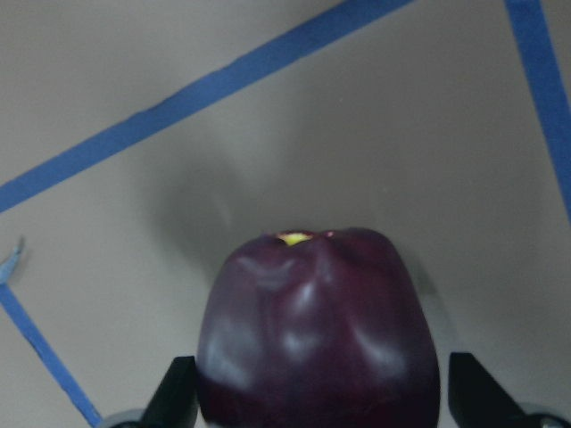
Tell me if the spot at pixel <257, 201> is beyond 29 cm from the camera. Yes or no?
No
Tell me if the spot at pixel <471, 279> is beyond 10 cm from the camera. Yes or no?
Yes
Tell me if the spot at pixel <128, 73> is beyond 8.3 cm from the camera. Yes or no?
Yes
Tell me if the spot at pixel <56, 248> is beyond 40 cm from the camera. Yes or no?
No
